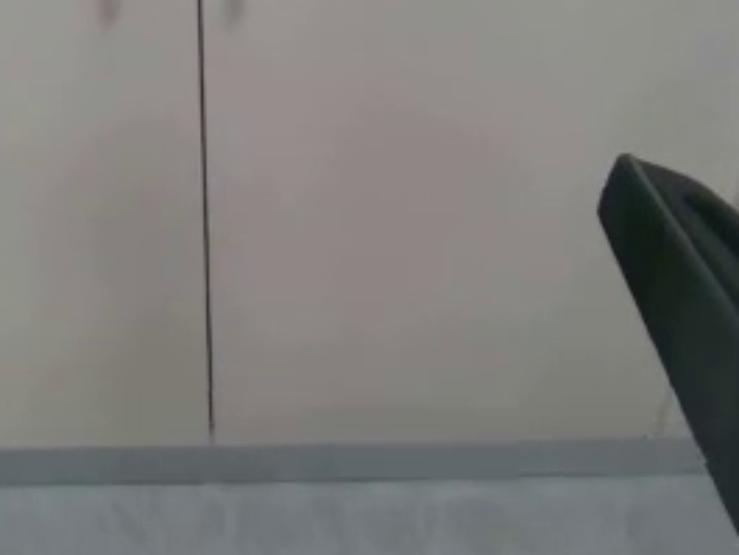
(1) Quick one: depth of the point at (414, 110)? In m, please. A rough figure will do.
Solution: 0.65 m.
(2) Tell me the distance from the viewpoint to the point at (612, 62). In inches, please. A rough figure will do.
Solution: 26 in.
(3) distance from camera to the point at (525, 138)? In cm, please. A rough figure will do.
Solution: 68 cm.
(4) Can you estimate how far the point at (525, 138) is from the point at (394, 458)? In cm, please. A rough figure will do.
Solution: 41 cm.
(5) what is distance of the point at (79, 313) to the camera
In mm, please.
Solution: 718 mm.
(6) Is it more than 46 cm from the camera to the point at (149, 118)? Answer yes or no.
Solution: Yes.
